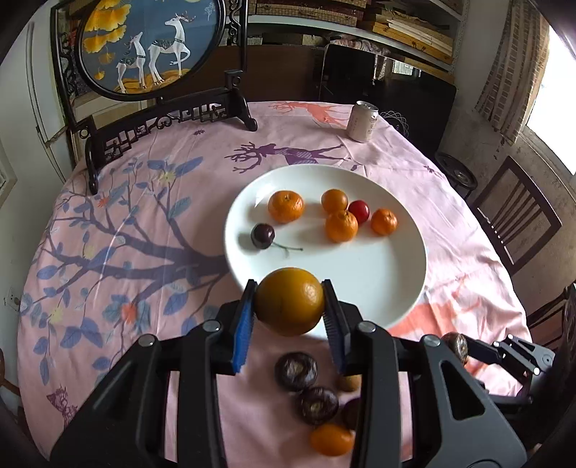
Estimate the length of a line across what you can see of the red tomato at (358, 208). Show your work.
Actual size ~ 3.1 cm
Endpoints: (353, 202), (367, 220)
Size in pixels = sqrt((367 - 353)**2 + (220 - 202)**2) = 23 px
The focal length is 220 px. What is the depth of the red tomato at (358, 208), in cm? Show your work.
Distance from the camera = focal length * actual size / size in pixels = 220 * 3.1 / 23 = 29.7 cm
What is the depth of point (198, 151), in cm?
38.7
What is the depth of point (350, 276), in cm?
25.1
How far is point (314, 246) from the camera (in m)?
0.272
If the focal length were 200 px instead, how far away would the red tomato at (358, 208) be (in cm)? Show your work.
Distance from the camera = focal length * actual size / size in pixels = 200 * 3.1 / 23 = 27.0 cm
